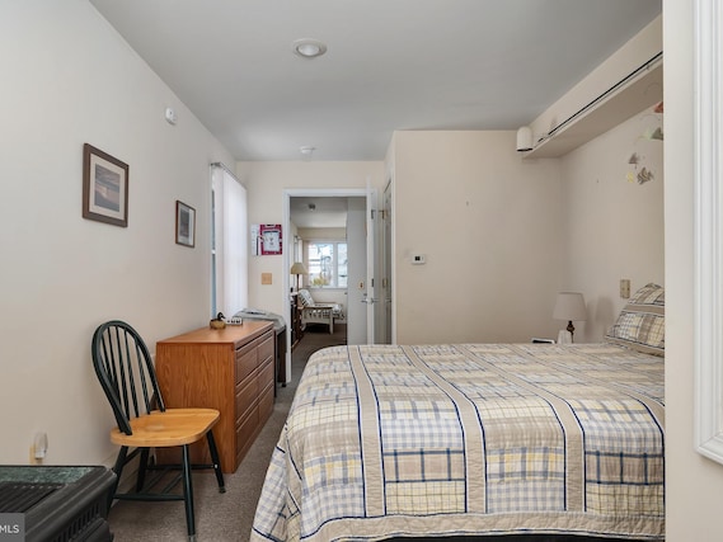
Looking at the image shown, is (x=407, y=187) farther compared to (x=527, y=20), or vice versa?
(x=407, y=187)

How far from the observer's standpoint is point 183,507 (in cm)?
218

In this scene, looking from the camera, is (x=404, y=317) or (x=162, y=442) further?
(x=404, y=317)

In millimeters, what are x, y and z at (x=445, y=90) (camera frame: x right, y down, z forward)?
(591, -1280, 3085)

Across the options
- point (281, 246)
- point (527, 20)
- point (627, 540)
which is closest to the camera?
point (627, 540)

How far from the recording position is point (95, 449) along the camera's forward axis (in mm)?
2104

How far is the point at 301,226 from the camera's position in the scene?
33.0ft

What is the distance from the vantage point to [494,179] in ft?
13.1

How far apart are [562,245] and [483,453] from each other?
3.00 meters

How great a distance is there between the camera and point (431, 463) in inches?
55.7

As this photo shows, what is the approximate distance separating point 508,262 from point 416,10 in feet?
8.05

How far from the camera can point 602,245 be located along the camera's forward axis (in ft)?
10.8

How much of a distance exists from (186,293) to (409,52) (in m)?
2.29

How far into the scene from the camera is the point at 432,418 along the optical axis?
145cm

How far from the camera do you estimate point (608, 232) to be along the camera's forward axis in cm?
322

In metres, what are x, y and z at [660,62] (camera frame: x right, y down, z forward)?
(1.49, -1.04, 2.22)

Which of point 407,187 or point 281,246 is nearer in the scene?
point 407,187

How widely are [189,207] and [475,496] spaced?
112 inches

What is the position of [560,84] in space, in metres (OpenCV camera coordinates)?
(1.39, -1.30, 3.07)

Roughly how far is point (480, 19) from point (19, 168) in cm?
220

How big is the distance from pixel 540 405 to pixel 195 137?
3.17m

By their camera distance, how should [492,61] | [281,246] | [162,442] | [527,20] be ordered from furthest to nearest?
[281,246] → [492,61] → [527,20] → [162,442]

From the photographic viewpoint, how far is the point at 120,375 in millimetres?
2310
